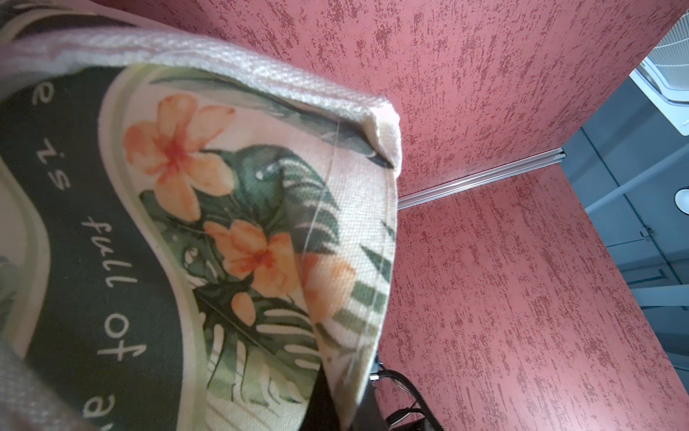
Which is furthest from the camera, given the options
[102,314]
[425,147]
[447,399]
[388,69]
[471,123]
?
[447,399]

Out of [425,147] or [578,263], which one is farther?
[578,263]

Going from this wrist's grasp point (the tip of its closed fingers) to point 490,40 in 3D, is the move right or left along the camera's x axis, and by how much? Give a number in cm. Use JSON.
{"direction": "right", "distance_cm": 24.9}

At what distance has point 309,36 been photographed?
0.35m

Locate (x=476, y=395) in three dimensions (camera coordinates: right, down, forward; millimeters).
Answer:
(418, 530, 749)

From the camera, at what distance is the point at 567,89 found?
1.800ft

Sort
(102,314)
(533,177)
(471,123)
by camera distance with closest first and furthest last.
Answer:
(102,314) → (471,123) → (533,177)

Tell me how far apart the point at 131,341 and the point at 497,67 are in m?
0.61

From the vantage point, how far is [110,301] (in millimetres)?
126

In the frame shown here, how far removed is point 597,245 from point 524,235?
0.20 meters

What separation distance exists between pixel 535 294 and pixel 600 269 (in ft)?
0.66

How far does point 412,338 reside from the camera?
842mm

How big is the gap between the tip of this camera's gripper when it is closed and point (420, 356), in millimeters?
871

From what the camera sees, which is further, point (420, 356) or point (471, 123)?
point (420, 356)

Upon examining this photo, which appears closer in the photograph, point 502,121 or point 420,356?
point 502,121

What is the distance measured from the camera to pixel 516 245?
0.83 meters

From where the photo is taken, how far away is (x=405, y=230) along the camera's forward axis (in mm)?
951

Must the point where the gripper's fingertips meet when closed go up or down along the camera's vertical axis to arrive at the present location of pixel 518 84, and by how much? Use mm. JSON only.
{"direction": "up", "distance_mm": 305}

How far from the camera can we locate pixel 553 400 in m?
0.70

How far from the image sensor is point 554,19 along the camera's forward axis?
0.39 meters

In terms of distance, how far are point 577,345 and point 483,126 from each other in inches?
26.49

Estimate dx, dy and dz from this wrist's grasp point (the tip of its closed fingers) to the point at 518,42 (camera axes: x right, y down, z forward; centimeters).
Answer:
(30.7, -32.8, 32.3)

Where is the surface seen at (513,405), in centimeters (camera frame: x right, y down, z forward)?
(51.1, 53.6, 71.8)

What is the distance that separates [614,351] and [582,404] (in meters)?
0.17

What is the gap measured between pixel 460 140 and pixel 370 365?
2.331 ft

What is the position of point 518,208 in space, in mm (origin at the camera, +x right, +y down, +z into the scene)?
(632, -17, 863)

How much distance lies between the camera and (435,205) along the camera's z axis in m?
0.95
